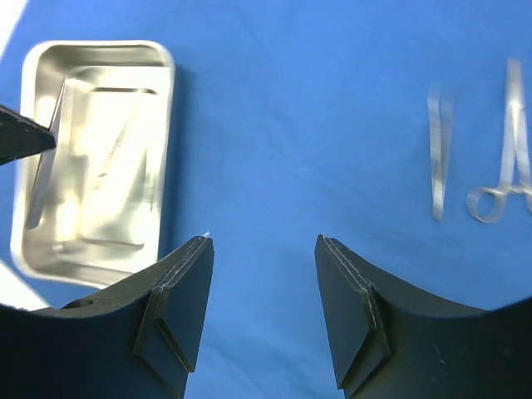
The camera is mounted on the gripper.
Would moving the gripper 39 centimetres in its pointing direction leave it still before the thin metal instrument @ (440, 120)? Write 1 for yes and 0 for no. 0
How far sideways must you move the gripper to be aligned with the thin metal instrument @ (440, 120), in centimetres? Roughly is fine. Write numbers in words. Sixteen centimetres right.
